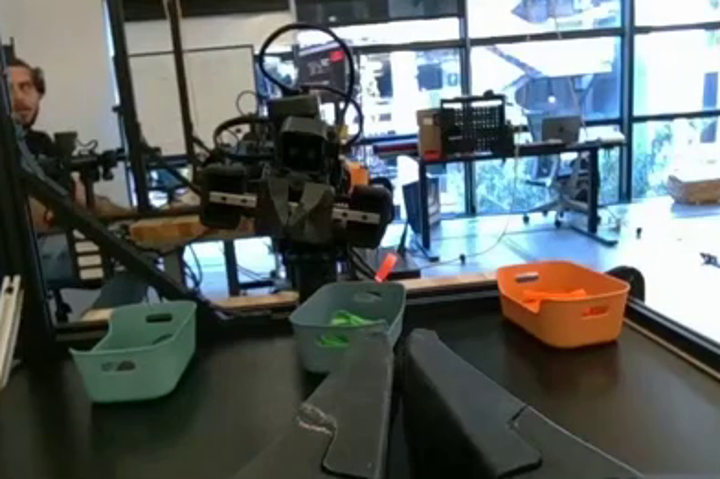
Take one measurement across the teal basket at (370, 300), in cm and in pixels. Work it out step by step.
True span ≈ 11.9 cm
Edge pixels: (292, 327), (401, 327)
Span in the image = 401 - 292 = 109 px
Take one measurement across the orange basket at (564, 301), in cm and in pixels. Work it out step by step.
True span ≈ 13.6 cm
Edge pixels: (502, 304), (625, 304)
Span in the image = 625 - 502 = 123 px
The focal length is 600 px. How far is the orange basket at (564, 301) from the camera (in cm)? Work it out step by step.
Distance = focal length × true span / span in the image = 600 × 13.6 / 123 = 66.3 cm
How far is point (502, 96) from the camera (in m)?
4.405
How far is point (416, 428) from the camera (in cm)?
9.0
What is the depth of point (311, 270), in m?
0.757
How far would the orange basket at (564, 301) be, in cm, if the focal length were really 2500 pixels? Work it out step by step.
Distance = focal length × true span / span in the image = 2500 × 13.6 / 123 = 276.4 cm
